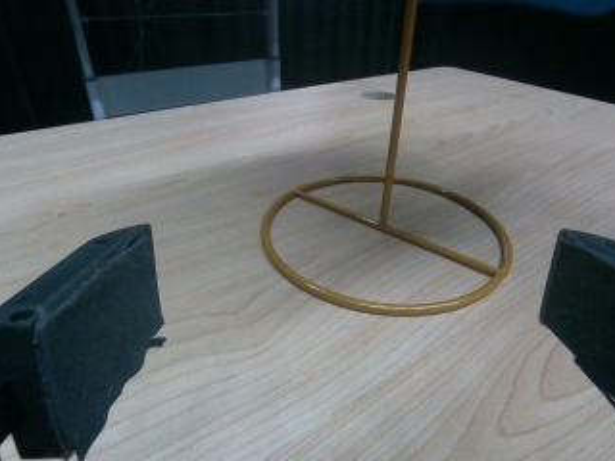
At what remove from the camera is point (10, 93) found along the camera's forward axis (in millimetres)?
1342

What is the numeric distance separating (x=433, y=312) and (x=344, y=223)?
0.095 m

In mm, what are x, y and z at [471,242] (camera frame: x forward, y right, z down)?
(266, 105, 8)

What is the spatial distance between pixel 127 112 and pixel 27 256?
1578 millimetres

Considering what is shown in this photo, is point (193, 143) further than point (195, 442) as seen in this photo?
Yes

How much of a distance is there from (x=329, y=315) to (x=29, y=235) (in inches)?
7.96

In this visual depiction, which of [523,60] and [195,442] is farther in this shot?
[523,60]

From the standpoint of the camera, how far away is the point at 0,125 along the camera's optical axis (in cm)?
143.4

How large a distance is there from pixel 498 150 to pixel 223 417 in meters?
0.362

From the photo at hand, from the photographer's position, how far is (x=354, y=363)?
183 millimetres

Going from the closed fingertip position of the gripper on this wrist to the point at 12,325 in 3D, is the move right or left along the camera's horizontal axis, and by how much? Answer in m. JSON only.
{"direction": "left", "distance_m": 0.052}

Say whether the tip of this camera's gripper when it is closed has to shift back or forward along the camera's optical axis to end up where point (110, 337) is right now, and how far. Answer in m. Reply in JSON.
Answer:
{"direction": "back", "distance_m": 0.037}

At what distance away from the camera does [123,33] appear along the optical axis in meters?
1.682

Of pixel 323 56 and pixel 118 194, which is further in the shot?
pixel 323 56

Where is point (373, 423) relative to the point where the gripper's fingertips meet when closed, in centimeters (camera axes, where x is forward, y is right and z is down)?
(4.6, 1.4, 6.7)

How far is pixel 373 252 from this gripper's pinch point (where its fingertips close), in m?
0.145

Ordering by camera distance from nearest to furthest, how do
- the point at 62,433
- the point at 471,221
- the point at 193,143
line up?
the point at 62,433 → the point at 471,221 → the point at 193,143

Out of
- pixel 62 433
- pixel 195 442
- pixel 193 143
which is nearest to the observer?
pixel 62 433

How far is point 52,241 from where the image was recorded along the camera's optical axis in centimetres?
26.1

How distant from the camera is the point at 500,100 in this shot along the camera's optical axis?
1.829 feet

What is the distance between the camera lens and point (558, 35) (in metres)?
1.270

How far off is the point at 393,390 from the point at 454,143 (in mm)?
315

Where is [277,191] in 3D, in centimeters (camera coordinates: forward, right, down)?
(32.4, -2.3, -3.1)

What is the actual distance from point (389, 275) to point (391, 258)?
0.057ft

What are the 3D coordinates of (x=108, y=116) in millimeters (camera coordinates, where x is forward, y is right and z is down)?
(1608, -770, -443)

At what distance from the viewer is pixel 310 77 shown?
2.466 m

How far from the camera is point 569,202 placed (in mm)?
315
